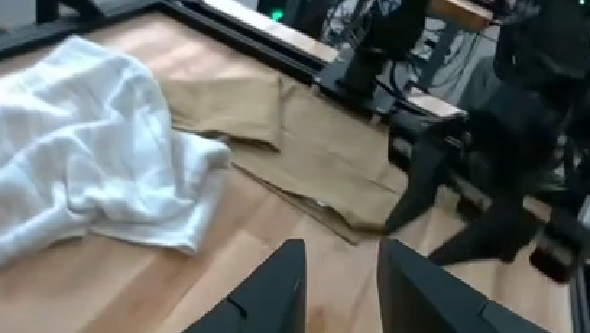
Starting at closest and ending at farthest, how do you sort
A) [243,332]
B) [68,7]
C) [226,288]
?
1. [243,332]
2. [226,288]
3. [68,7]

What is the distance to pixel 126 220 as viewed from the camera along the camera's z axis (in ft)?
1.418

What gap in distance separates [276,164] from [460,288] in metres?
0.506

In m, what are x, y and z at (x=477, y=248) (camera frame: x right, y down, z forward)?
(0.141, 0.063, 0.356)

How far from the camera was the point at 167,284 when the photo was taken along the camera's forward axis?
406 millimetres

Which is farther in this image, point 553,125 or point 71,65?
point 71,65

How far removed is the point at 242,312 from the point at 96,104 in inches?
19.05

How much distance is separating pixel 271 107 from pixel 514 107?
0.372 m

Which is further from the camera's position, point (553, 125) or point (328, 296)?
point (328, 296)

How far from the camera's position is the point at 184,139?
1.661ft

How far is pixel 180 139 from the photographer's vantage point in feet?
1.655

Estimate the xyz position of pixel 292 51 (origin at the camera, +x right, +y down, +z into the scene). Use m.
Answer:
(-0.003, -0.201, 0.829)

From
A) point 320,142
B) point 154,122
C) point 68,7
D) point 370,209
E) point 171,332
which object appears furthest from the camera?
point 68,7

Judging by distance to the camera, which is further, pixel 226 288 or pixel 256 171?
pixel 256 171

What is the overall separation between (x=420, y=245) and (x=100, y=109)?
1.266ft

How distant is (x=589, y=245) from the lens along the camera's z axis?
329 mm

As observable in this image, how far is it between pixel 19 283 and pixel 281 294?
0.368 meters

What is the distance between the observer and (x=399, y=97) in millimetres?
767

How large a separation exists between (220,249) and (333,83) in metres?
0.402

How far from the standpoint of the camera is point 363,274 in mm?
483

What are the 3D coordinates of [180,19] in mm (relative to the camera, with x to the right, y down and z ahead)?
(-200, -255, 828)

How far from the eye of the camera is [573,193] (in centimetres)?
32.9

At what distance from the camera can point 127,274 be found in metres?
0.402
